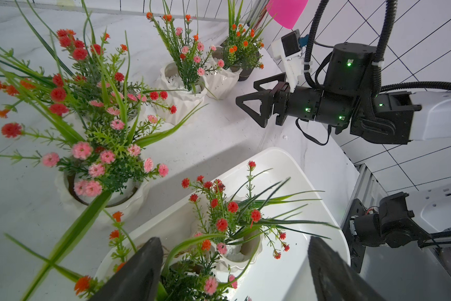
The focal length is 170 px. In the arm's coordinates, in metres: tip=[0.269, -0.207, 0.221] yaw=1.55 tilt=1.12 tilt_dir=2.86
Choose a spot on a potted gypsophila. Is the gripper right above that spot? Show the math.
Potted gypsophila: at (104, 169)
Spot straight below the gripper: (182, 255)
Gap right in the picture ≈ -0.078 m
Gap up in the picture ≈ 0.047 m
Picture right, in the arm's axes = (cos(yaw), sin(yaw)) = (cos(1.55), sin(1.55)) = (0.021, 1.000)
Picture up, in the arm's axes = (-sin(yaw), cos(yaw)) = (-1.000, 0.021)
Move = gap right × picture right + gap up × picture up = -0.078 × (0.021, 1.000) + 0.047 × (-1.000, 0.021) = (-0.049, -0.077) m
Goal = tip + move = (0.269, -0.207) + (-0.049, -0.077) = (0.220, -0.284) m
Length of the move = √((-0.049)² + (-0.077)²) = 0.091 m
Lined up (within 0.02 m)? 0.091 ≥ 0.02, so no
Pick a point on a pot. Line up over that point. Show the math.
Pot: at (185, 101)
Spot straight below the gripper: (182, 255)
Gap right in the picture ≈ -0.019 m
Gap up in the picture ≈ 0.216 m
Picture right, in the arm's axes = (cos(yaw), sin(yaw)) = (cos(1.55), sin(1.55)) = (0.021, 1.000)
Picture up, in the arm's axes = (-sin(yaw), cos(yaw)) = (-1.000, 0.021)
Move = gap right × picture right + gap up × picture up = -0.019 × (0.021, 1.000) + 0.216 × (-1.000, 0.021) = (-0.216, -0.014) m
Goal = tip + move = (0.269, -0.207) + (-0.216, -0.014) = (0.053, -0.221) m
Length of the move = √((-0.216)² + (-0.014)²) = 0.216 m
Already lined up (within 0.02 m)? 0.216 ≥ 0.02, so no
